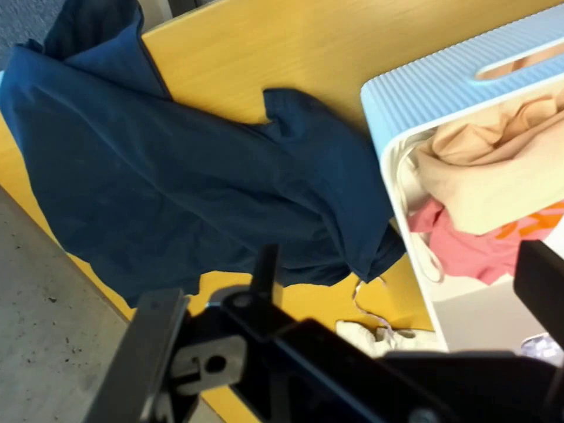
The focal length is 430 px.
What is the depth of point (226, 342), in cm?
11.0
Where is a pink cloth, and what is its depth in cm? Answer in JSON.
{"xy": [476, 256], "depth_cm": 54.5}
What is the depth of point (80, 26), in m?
0.428
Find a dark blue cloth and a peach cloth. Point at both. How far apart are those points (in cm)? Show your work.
Dark blue cloth: pixel (173, 187), depth ≈ 46.2 cm
Peach cloth: pixel (502, 163), depth ≈ 40.1 cm
Gap in the image plane ≈ 32.8 cm
Depth gap = 46.2 − 40.1 = 6.1 cm
Total distance = √(gap in the image plane² + depth gap²) = √(32.8² + 6.1²) = 33.4 cm
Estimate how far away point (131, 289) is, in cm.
53.1
